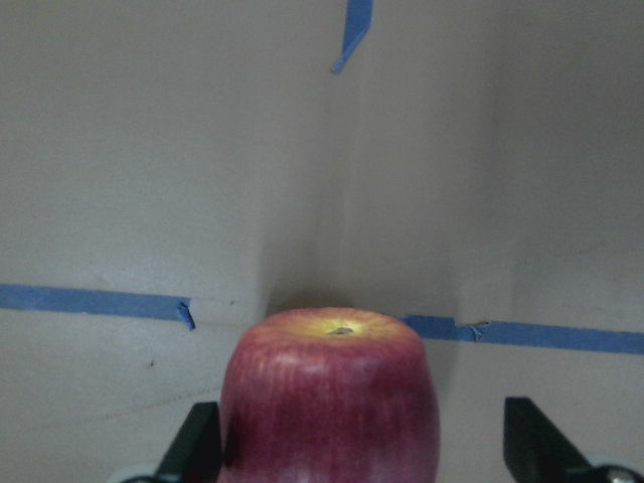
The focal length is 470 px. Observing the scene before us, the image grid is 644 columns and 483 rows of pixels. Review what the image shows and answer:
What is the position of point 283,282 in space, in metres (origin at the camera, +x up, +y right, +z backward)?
(-0.017, -0.017, -0.191)

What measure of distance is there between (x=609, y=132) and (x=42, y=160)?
227 millimetres

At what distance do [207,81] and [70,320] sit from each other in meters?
0.110

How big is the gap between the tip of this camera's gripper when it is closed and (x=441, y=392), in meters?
0.057

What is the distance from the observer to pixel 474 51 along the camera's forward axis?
184 mm

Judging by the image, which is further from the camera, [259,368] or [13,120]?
[13,120]

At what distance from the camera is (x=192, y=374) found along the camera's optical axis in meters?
0.194

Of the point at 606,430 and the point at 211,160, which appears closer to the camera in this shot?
the point at 211,160

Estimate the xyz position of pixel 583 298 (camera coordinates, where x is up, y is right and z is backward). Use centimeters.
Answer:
(-2.4, 11.1, -20.0)

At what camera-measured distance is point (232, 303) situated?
0.628ft

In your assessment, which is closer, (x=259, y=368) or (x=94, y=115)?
(x=259, y=368)

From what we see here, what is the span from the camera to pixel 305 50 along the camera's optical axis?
181 millimetres

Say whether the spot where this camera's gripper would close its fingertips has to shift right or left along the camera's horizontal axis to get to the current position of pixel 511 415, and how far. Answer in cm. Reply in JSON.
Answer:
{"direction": "right", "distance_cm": 4.4}

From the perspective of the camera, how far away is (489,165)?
0.190 m

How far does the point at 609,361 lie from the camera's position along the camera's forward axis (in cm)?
20.4

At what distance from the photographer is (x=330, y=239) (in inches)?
7.50

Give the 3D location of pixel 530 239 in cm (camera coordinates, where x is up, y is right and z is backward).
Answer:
(0.1, 8.6, -19.5)

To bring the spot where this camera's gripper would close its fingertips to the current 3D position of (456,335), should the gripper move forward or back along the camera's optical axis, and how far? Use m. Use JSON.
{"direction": "forward", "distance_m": 0.038}

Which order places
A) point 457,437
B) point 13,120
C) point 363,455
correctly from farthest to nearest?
point 457,437, point 13,120, point 363,455

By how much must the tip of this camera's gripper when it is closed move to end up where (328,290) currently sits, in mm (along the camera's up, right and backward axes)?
(38, -10, -33)

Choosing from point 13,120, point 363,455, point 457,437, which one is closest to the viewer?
point 363,455

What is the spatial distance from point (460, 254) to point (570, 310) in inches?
2.15

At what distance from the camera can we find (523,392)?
0.203m

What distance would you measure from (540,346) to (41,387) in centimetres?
21.0

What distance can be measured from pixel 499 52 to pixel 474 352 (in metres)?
0.123

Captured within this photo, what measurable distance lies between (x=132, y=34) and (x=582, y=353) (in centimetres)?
22.6

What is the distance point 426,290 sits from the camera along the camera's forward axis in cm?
19.5
